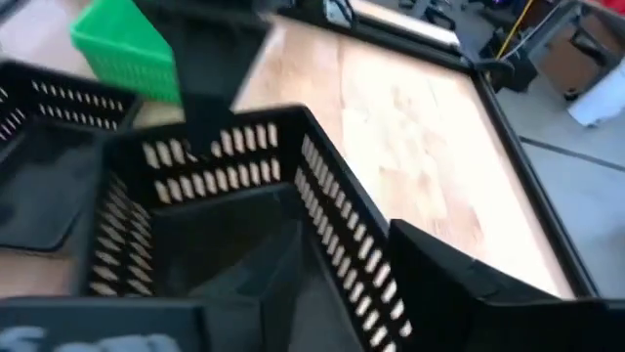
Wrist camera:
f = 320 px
- fingertips—the black basket at x=57, y=107 distance (cm)?
= 31.8
- I want to know how far the green basket at x=124, y=49 is from the camera. In cm, please.
= 29.7
- Where does the green basket at x=124, y=49 sit laterally compared with the fingertips (cm)?
= left: 19.0
- Using the camera on the wrist, should the hand be nudged up or down to point right at the green basket at x=124, y=49?
= up
